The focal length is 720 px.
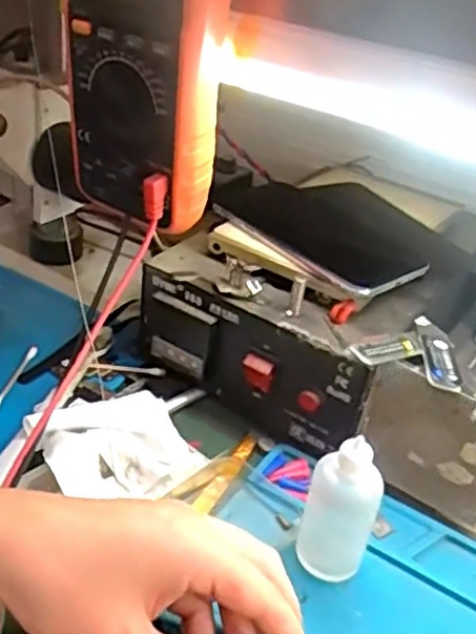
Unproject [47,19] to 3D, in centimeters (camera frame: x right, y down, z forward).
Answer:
(-13.3, -20.8, 48.7)

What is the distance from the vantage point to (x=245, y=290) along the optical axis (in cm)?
44.7

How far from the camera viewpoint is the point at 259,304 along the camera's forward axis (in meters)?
0.446

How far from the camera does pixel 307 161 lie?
2.205 feet

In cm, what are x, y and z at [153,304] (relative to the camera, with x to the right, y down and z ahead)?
(-5.6, -0.9, 47.8)

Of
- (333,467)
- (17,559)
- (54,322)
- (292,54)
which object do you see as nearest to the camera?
(17,559)

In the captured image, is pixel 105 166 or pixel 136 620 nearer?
pixel 136 620

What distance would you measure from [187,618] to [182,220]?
0.203 m

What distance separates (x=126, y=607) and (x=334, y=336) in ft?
0.654

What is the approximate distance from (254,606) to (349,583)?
10.0 centimetres

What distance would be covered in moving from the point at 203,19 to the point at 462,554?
315 millimetres

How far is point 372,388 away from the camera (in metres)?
0.422

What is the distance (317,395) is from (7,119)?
26.4 centimetres

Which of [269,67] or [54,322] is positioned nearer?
[269,67]

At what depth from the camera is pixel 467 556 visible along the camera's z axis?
0.411 metres

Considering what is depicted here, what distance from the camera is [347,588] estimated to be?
0.384 m

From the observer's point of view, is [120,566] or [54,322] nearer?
[120,566]

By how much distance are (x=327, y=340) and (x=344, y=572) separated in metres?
0.125

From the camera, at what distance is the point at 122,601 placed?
0.935 feet

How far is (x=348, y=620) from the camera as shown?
37.0 centimetres

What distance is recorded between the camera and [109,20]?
0.352 meters

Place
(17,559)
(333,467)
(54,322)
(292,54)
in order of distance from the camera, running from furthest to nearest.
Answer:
(54,322)
(292,54)
(333,467)
(17,559)

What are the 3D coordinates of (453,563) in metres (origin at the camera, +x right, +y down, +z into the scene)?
(0.116, 0.133, 0.406)
